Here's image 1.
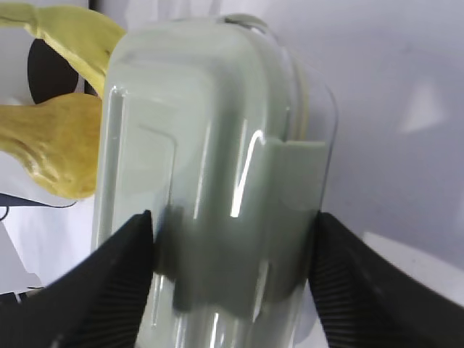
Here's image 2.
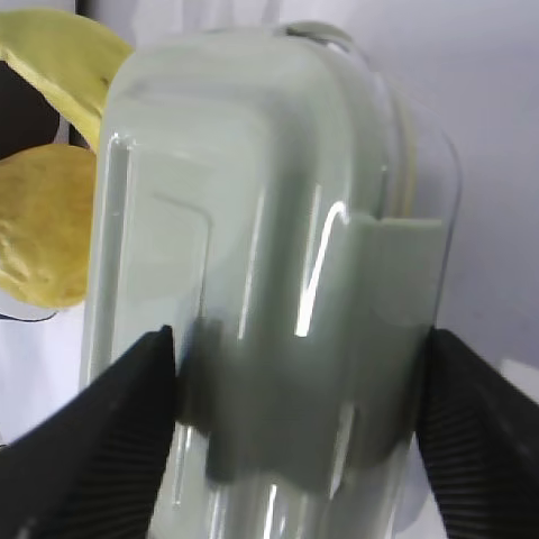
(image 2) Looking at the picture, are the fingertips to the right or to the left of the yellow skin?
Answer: right
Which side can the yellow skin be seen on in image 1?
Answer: left
